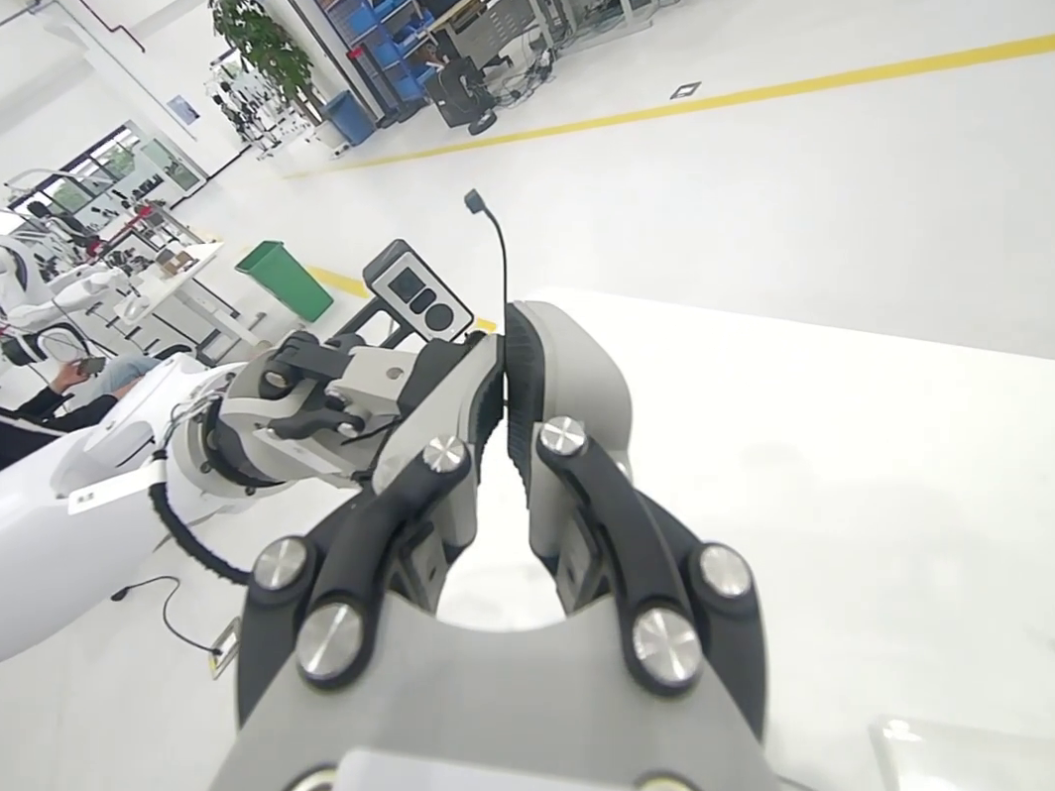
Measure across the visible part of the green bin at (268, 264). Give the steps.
Actual span: about 48.9 cm
Opposite edges: (253, 250), (319, 316)
Span in the image = sqrt((319 - 253)^2 + (316 - 250)^2) = 93 px
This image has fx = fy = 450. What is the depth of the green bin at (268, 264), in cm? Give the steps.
Distance from the camera = focal length * actual span / span in the image = 450 * 48.9 / 93 = 236.6 cm
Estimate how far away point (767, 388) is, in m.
0.39
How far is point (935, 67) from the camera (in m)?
1.49
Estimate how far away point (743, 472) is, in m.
0.35
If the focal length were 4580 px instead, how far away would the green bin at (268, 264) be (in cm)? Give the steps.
Distance from the camera = focal length * actual span / span in the image = 4580 * 48.9 / 93 = 2408.2 cm
